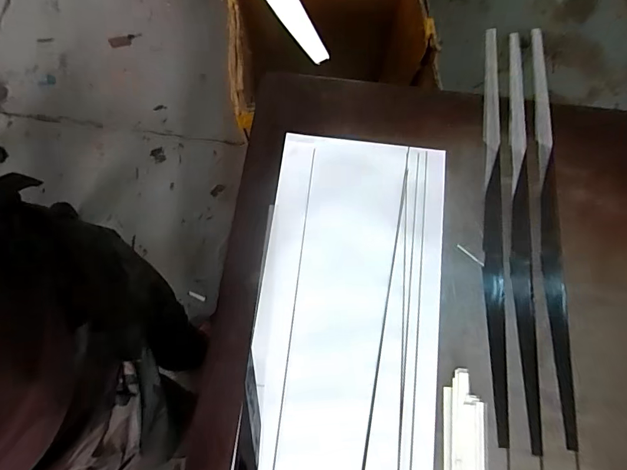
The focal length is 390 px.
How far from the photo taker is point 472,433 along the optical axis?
48.4 cm

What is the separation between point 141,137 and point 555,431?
1.508m

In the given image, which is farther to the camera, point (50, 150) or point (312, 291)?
point (50, 150)

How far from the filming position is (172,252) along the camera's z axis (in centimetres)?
136.2

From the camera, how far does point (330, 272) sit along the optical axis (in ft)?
1.759

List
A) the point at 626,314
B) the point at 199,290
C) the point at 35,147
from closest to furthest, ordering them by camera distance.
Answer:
the point at 626,314, the point at 199,290, the point at 35,147

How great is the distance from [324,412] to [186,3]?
1671 millimetres

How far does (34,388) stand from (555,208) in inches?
25.30

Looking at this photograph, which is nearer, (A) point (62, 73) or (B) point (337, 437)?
(B) point (337, 437)

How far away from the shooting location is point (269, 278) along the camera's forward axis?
533mm

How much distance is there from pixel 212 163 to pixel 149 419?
1.007m

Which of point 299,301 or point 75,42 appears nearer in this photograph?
point 299,301

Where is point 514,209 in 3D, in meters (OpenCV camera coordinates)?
(0.281, -0.035, 0.553)

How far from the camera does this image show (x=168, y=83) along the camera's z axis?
1.526 m

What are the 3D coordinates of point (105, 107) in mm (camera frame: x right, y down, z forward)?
(-798, -489, 1513)

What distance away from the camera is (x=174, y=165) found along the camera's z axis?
1467 millimetres

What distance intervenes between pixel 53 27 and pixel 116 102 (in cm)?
43.0

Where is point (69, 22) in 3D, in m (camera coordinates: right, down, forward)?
(-0.986, -0.860, 1.597)

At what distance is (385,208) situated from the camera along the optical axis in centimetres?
55.6

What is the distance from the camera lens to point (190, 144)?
147.6cm

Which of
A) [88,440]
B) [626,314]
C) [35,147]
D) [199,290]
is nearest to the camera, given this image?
[88,440]

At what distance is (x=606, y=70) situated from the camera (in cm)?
150.6

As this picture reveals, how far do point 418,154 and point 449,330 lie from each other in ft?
0.830
